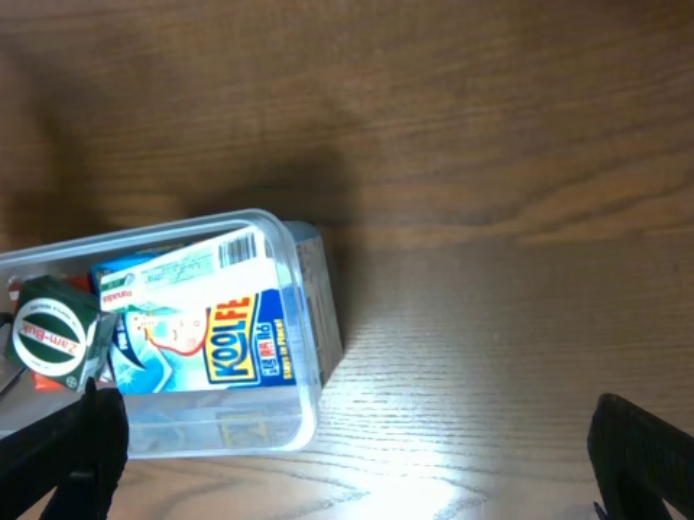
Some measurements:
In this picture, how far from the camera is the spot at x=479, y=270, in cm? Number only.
31
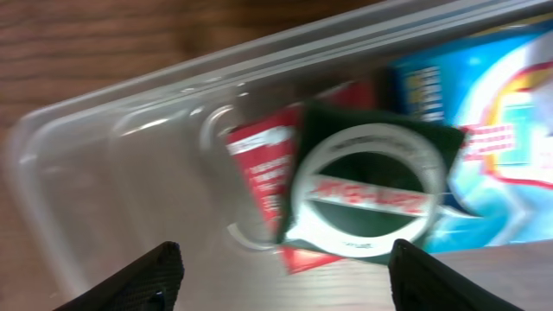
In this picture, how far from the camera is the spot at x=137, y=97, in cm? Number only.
17
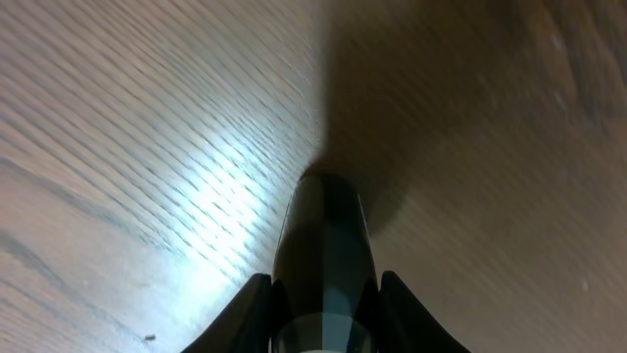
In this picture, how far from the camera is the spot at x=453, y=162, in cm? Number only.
15
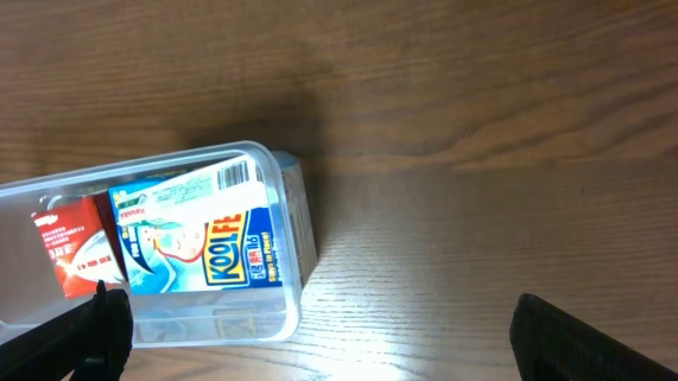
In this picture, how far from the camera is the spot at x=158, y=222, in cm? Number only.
28
